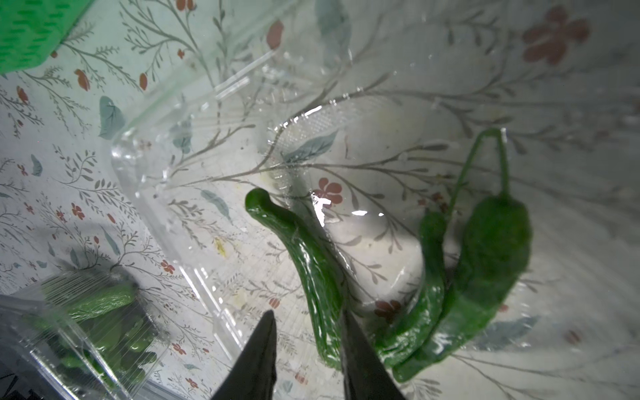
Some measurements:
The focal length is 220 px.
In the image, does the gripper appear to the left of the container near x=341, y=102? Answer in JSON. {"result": true}
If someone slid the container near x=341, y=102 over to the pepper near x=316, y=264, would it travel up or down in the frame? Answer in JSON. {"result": "down"}
